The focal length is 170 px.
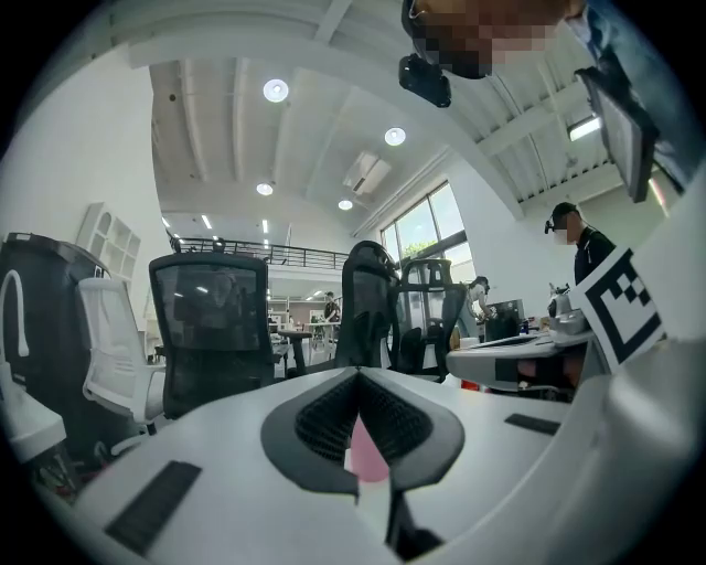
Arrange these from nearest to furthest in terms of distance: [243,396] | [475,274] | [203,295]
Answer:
[243,396], [203,295], [475,274]

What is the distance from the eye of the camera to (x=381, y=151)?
12.039ft

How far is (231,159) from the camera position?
3.45 meters

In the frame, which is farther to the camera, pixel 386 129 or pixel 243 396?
pixel 386 129

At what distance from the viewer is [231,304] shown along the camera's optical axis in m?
0.48

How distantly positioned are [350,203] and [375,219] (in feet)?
3.08

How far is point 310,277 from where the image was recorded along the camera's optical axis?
496.0 cm

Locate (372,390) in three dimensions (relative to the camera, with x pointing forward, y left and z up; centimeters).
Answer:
(9.1, -1.1, -6.5)

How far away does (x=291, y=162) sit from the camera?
3992mm

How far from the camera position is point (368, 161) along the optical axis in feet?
12.27

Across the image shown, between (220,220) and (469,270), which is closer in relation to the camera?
(469,270)

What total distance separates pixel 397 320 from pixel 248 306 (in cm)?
77.5

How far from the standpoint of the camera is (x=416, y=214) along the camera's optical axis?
4414 millimetres

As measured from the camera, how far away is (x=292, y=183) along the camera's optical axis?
4.63 metres

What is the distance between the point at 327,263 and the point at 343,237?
1.23 m

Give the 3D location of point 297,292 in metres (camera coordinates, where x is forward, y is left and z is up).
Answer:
(5.039, 1.773, -0.292)

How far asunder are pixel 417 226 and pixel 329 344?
3928mm
